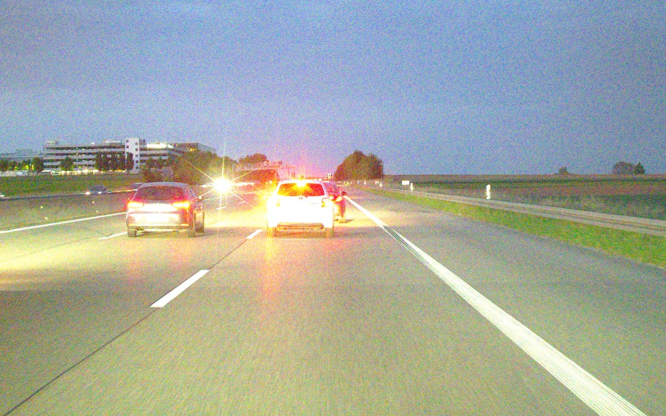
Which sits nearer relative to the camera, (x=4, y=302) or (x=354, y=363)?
(x=354, y=363)

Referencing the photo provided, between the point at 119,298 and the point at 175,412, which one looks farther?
the point at 119,298

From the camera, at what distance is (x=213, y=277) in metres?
20.0

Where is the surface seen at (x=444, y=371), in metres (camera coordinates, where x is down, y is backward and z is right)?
(1.28, -10.48, 0.88)

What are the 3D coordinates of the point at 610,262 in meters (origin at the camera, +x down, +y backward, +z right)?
(0.99, -24.61, 5.14)

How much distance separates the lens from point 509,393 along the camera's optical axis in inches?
370

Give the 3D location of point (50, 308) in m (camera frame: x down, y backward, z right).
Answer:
(1.15, -15.29, -3.24)

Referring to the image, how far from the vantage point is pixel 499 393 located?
9.41 meters

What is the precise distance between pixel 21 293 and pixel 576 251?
13.5 m

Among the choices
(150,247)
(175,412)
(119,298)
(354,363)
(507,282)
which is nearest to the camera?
(175,412)

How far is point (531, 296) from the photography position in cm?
1715

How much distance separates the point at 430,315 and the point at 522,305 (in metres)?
1.56

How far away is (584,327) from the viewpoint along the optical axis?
1368 centimetres

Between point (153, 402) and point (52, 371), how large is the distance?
5.48 ft

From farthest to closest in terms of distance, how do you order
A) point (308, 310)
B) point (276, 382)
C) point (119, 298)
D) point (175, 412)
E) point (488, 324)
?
point (119, 298), point (308, 310), point (488, 324), point (276, 382), point (175, 412)

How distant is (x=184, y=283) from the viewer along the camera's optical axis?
19144 mm

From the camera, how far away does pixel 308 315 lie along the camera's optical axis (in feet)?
48.4

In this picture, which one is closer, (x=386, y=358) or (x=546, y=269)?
(x=386, y=358)

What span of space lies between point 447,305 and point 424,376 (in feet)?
18.7

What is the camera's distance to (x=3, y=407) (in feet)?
28.9

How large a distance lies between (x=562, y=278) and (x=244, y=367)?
10575 millimetres

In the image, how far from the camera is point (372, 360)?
1112cm

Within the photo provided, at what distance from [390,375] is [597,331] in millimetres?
3687
